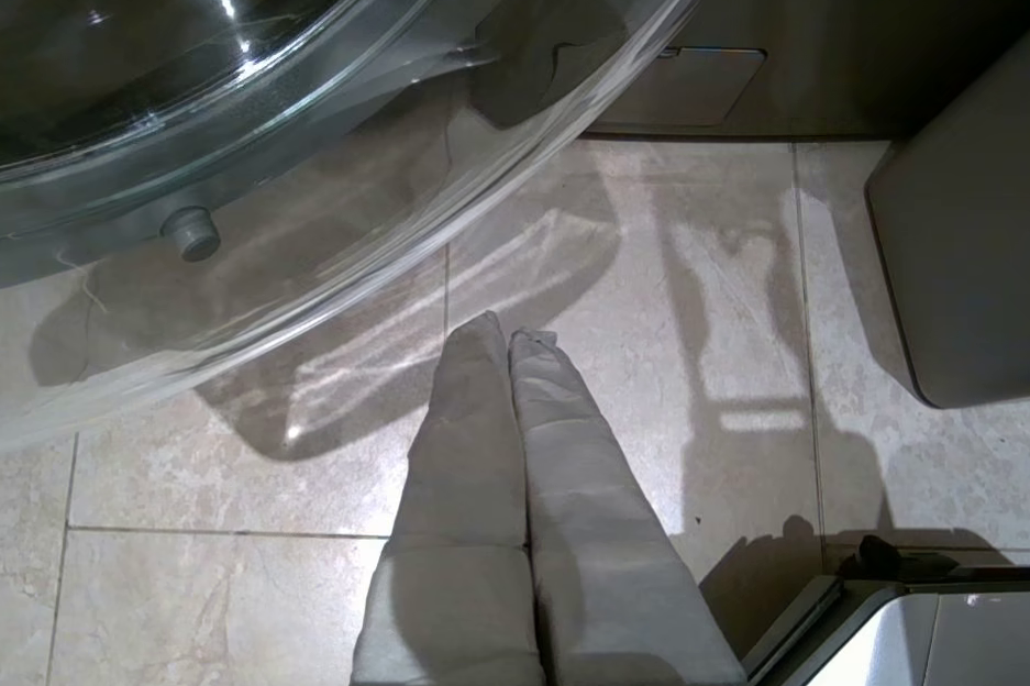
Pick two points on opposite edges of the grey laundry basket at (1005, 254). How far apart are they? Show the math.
Actual size ~ 24.7 cm
Edge pixels: (1005, 55), (1005, 398)
Apparent size = 398 - 55 = 343 px
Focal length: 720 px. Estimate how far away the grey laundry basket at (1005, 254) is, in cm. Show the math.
Depth = focal length * actual size / apparent size = 720 * 24.7 / 343 = 51.8 cm
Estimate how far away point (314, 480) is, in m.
0.634
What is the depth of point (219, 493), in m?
0.632
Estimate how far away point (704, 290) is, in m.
0.664
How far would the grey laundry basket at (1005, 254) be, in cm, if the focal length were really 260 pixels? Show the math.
Depth = focal length * actual size / apparent size = 260 * 24.7 / 343 = 18.7 cm
